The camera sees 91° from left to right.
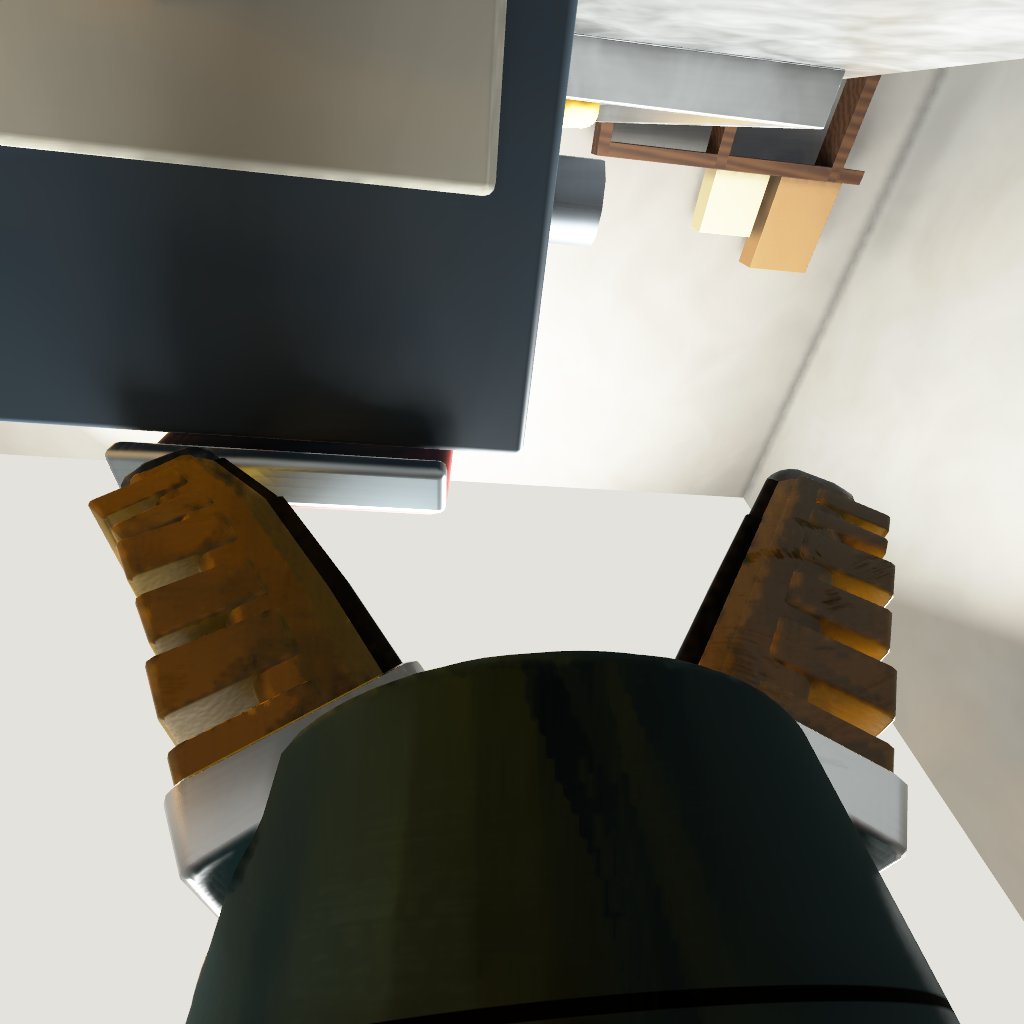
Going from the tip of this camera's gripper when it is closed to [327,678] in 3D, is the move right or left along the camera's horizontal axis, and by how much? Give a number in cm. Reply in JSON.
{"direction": "left", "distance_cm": 2.2}

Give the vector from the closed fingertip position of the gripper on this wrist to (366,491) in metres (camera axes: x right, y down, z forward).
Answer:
(-0.031, -0.004, -0.009)

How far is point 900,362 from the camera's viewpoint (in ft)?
5.885

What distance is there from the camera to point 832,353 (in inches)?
84.33

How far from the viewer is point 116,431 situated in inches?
95.31

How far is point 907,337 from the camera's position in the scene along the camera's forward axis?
1770 mm

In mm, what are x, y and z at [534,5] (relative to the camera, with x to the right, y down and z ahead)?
(3, -70, 69)

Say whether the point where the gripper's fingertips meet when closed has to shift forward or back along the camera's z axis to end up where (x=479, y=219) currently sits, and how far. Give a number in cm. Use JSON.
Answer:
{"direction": "back", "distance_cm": 3.3}

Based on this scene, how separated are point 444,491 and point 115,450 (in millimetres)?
67

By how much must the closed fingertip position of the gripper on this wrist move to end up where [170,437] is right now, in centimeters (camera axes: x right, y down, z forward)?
(-8.0, -1.8, 0.0)

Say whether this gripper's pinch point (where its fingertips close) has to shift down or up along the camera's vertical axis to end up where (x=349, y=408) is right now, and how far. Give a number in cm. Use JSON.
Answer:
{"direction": "up", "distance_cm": 2.2}

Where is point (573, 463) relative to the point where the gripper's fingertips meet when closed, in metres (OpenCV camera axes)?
(0.320, -0.252, 2.495)

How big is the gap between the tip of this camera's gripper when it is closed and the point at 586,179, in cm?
8.2

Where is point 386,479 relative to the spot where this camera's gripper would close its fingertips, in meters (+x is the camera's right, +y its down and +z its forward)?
(-0.026, -0.007, -0.011)

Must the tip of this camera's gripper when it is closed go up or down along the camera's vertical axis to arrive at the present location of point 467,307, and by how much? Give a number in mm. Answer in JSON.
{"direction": "up", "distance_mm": 38}

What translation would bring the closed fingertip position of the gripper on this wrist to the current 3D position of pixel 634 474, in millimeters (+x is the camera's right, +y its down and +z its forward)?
(651, -199, 2549)

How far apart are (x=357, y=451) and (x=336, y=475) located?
16 millimetres

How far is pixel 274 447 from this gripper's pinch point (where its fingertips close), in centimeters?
5.8

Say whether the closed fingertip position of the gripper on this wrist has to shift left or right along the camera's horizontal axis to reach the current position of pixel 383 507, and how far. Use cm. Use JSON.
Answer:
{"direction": "left", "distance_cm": 2.8}

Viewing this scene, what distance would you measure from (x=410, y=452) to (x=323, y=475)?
0.024 meters
